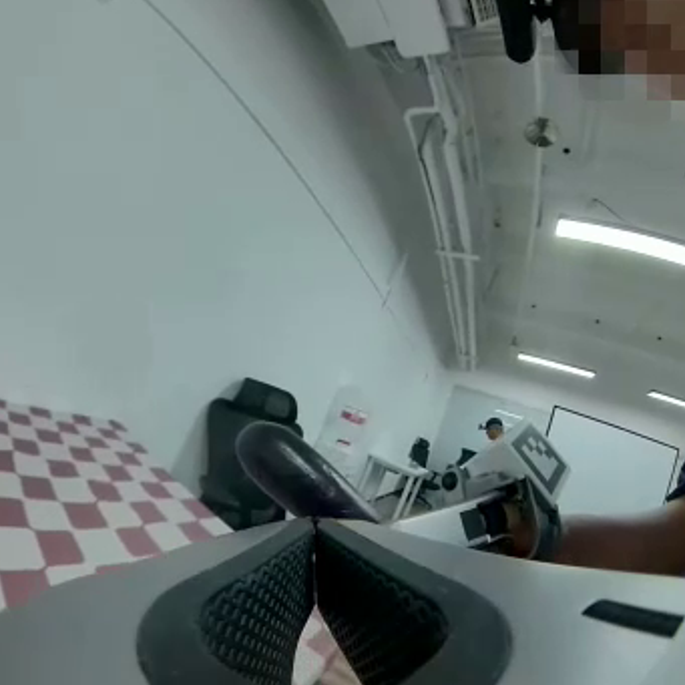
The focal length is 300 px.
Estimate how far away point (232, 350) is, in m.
1.371
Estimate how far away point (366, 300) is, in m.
2.266
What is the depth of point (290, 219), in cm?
144.2
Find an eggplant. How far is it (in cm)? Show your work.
Location: (294, 467)
Edge pixels: (282, 506), (325, 458)
Apparent size = sqrt((325 - 282)**2 + (506 - 458)**2) = 64 px
Physical size ~ 4.1 cm
Depth = focal length * physical size / apparent size = 300 * 4.1 / 64 = 19.2 cm
